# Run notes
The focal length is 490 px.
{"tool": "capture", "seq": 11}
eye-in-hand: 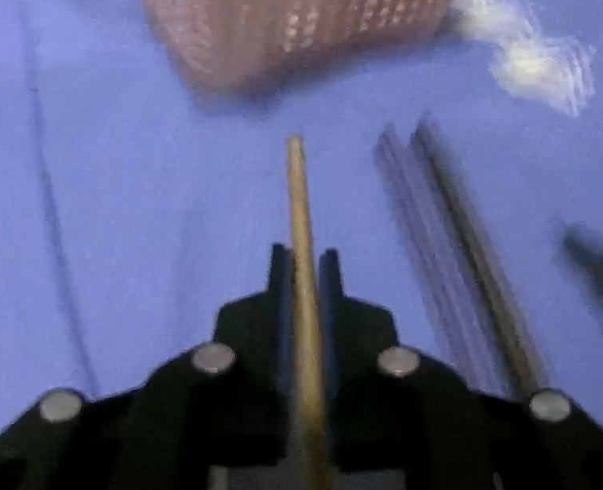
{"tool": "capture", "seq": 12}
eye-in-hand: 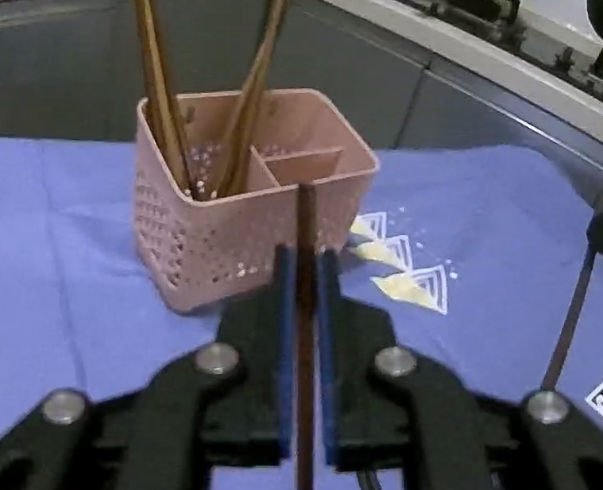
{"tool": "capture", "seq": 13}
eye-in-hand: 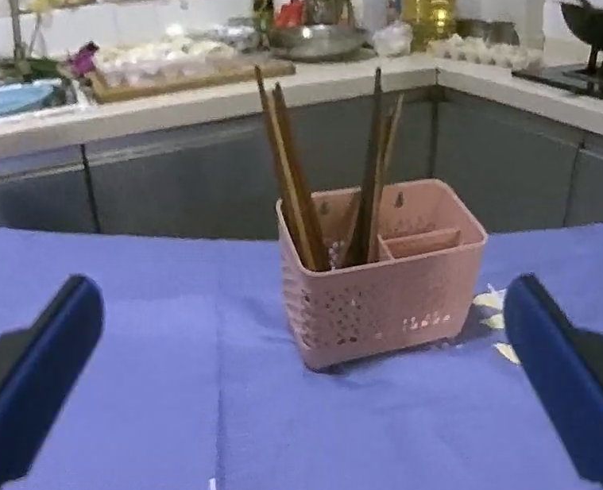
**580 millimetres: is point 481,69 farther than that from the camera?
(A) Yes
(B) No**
(A) Yes

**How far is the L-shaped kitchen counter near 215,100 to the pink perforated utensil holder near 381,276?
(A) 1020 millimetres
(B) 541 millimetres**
(B) 541 millimetres

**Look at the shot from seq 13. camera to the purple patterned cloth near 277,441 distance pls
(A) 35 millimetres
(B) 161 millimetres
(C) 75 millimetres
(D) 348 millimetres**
(D) 348 millimetres

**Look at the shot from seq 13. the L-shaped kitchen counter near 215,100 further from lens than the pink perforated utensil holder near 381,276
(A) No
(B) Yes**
(B) Yes

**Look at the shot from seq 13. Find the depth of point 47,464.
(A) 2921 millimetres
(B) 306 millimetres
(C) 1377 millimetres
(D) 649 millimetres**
(B) 306 millimetres

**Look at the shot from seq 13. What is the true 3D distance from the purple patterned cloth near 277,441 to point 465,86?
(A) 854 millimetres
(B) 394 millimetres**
(A) 854 millimetres

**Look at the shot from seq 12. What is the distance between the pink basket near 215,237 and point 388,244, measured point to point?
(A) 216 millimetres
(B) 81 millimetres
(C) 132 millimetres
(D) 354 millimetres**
(A) 216 millimetres

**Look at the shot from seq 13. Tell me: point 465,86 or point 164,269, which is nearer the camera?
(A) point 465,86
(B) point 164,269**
(B) point 164,269

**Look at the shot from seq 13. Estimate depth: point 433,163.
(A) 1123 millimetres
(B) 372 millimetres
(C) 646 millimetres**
(A) 1123 millimetres

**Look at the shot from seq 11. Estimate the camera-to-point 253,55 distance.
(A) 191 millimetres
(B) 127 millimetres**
(A) 191 millimetres

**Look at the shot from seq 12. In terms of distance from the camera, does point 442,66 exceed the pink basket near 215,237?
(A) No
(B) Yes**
(B) Yes

